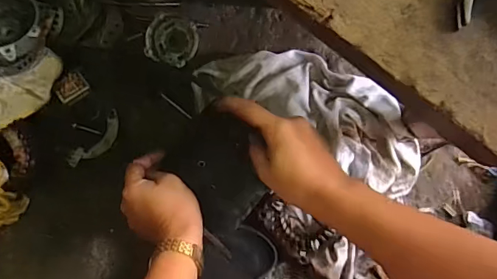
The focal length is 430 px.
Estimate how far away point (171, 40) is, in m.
0.681
